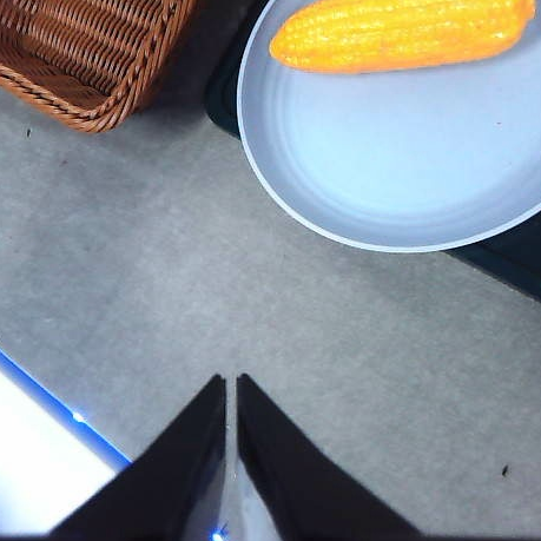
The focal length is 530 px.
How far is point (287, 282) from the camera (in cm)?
33.0
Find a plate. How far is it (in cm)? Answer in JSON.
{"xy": [408, 158], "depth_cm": 30.9}
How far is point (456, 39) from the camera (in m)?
0.277
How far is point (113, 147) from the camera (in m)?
0.390
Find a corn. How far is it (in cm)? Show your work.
Pixel: (402, 26)
Opposite edges: (272, 38), (534, 11)
Span in the image = √((534 − 272)² + (38 − 11)²) = 263 px
True span ≈ 13.7 cm
Depth = focal length × true span ÷ span in the image = 530 × 13.7 ÷ 263 = 27.6 cm
